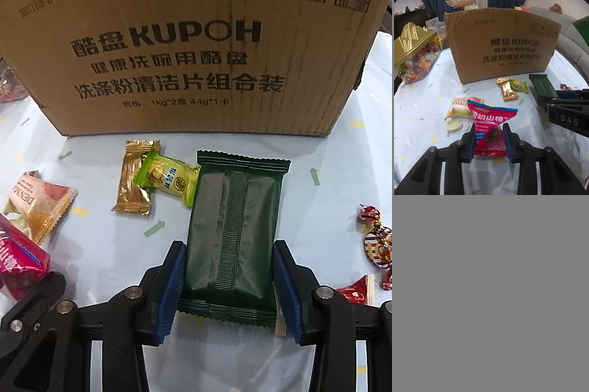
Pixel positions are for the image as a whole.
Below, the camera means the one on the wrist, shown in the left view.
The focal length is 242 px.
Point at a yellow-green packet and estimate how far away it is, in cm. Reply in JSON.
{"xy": [168, 178], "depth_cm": 14.9}
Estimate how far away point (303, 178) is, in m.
0.162
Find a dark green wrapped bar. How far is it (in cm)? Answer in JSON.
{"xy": [235, 226], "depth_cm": 11.9}
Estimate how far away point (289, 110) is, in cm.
14.9
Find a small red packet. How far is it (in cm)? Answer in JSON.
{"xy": [356, 290], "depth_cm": 11.7}
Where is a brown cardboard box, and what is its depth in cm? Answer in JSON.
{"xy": [186, 42], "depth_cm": 10.4}
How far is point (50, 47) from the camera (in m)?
0.095
